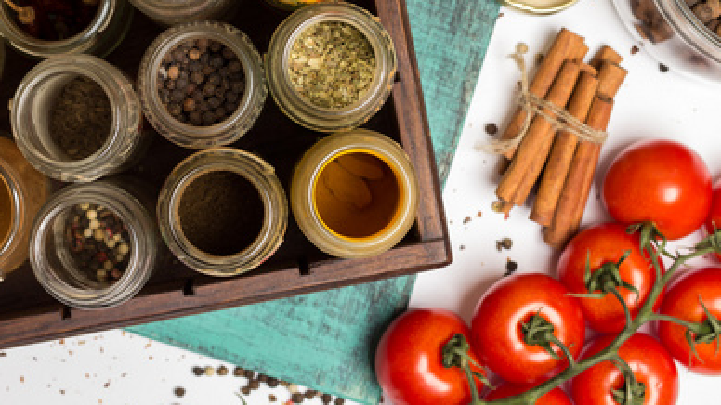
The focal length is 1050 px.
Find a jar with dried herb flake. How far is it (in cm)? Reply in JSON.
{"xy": [78, 119], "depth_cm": 38.9}
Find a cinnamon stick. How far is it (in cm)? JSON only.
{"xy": [563, 153], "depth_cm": 48.9}
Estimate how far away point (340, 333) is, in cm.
49.4
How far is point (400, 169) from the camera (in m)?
0.375
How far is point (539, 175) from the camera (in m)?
0.499
